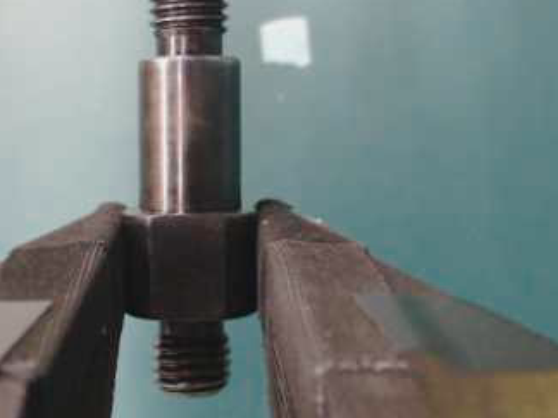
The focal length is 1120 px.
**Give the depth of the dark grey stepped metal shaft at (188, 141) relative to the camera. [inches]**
It's 6.1 inches away.

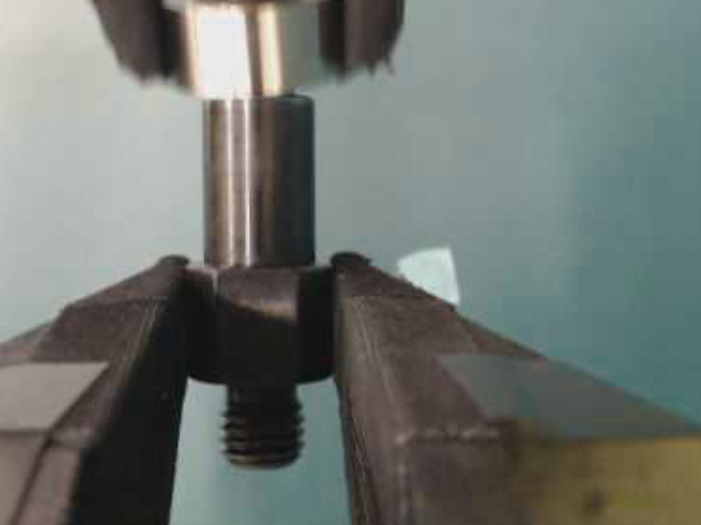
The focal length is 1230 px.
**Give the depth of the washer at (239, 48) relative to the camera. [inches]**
It's 6.1 inches away.

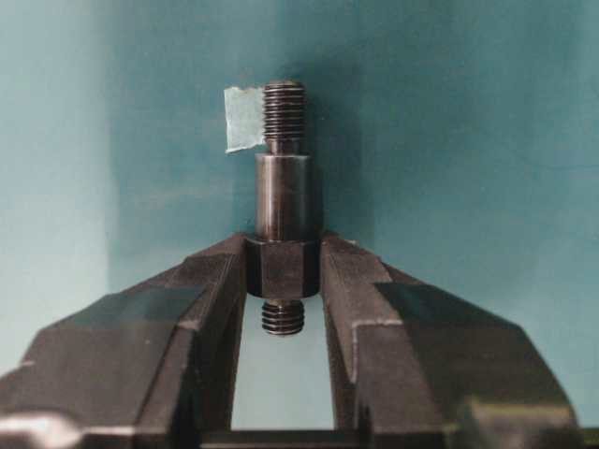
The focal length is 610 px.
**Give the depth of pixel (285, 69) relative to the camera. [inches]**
It's 6.1 inches away.

